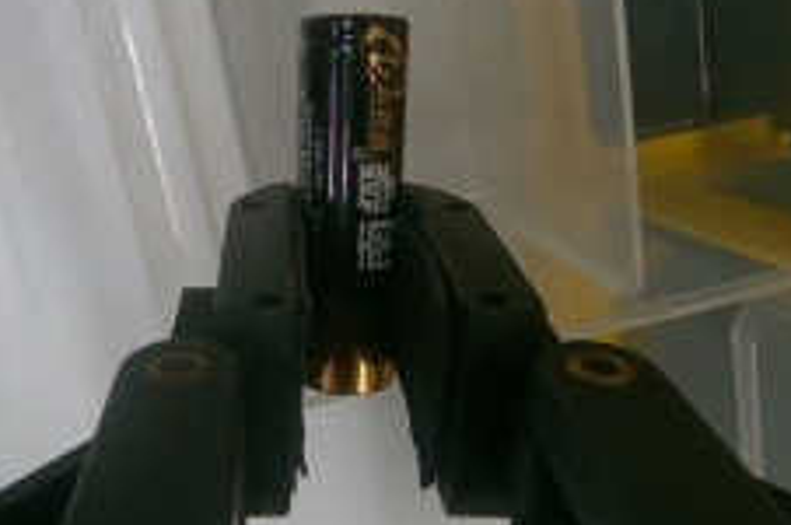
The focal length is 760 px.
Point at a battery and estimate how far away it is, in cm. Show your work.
Position in the image: (351, 57)
Edge pixels: (353, 15), (353, 393)
Apparent size = 393 - 15 = 378 px
Real size ≈ 5.0 cm
Distance from the camera = focal length · real size / apparent size = 760 · 5.0 / 378 = 10.1 cm
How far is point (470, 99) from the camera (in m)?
0.220
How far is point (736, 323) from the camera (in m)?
0.137
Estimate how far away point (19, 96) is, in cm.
20.2
